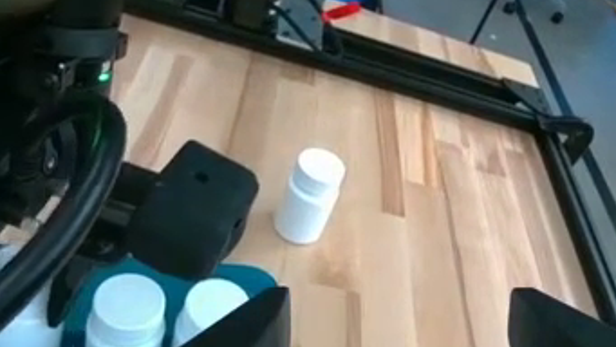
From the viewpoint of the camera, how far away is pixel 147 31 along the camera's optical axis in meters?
0.631

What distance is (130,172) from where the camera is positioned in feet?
0.888

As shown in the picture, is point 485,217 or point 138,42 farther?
point 138,42

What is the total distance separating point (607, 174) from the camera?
7.938 feet

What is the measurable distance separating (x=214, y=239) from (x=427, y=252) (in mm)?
302

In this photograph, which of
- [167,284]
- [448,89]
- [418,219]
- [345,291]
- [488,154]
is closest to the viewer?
[167,284]

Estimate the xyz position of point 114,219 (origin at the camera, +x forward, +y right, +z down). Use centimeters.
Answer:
(25.7, -8.1, 2.0)

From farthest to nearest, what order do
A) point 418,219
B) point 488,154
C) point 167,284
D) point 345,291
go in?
point 488,154
point 418,219
point 345,291
point 167,284

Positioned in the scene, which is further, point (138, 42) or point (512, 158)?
point (512, 158)

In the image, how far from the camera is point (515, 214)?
22.87 inches

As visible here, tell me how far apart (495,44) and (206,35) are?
8.825 ft

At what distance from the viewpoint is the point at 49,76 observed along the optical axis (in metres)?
0.224

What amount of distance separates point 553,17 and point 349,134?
11.205 ft

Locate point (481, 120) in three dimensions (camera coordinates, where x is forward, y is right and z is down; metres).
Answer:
(0.697, 0.208, -0.064)

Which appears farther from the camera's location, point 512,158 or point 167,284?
point 512,158

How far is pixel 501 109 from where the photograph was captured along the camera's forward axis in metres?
0.696

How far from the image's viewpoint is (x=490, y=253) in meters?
0.526

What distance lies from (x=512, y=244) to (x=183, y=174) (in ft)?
1.253

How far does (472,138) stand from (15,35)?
0.528 metres

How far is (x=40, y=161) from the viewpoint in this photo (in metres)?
0.215

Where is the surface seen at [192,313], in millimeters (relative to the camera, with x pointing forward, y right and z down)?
(314, -61, 74)

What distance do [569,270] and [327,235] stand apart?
24.3 cm

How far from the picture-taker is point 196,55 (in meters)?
0.625
